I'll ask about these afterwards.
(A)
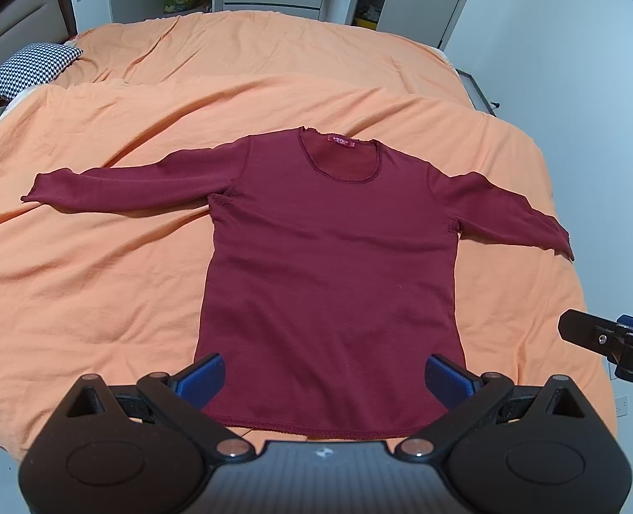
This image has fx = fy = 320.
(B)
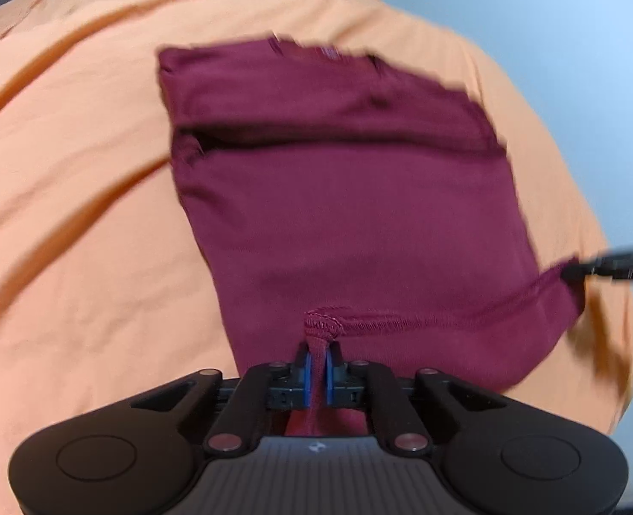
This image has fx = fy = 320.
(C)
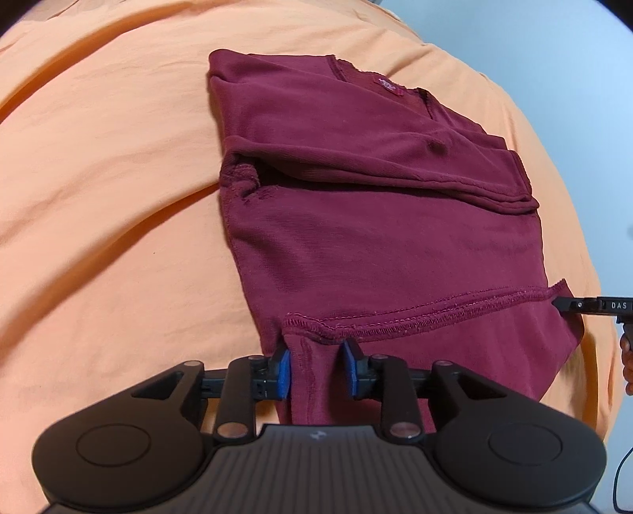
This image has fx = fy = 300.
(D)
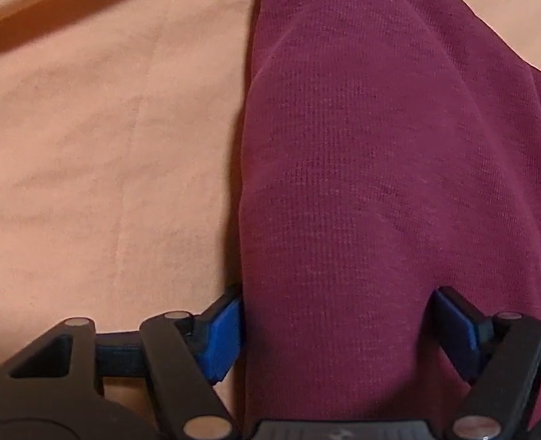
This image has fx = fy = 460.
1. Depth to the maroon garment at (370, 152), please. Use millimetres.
130 millimeters
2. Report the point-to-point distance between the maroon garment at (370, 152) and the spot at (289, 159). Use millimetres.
24 millimeters
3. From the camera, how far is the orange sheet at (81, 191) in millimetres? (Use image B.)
175 millimeters
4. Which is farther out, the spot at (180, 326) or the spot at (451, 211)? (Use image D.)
the spot at (451, 211)
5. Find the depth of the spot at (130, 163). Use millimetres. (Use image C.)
158 millimeters
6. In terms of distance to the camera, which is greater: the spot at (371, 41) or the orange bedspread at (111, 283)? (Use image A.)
the spot at (371, 41)
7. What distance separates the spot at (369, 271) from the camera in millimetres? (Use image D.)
116 millimeters
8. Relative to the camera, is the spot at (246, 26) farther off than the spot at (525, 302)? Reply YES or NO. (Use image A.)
YES
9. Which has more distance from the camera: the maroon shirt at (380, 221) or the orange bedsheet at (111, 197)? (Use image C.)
the maroon shirt
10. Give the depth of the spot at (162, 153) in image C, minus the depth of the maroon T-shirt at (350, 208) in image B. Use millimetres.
-66 millimeters
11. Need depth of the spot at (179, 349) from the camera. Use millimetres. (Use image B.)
165 millimeters
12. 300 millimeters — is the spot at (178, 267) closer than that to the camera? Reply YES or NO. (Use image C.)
YES
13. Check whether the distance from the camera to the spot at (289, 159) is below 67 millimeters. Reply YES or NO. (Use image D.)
NO
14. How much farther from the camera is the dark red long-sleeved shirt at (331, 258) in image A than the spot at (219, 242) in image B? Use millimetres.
260 millimeters
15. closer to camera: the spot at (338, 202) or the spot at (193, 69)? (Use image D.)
the spot at (338, 202)
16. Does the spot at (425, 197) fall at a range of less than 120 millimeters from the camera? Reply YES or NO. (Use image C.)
NO
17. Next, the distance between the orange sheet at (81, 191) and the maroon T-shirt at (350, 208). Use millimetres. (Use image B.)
201 millimeters
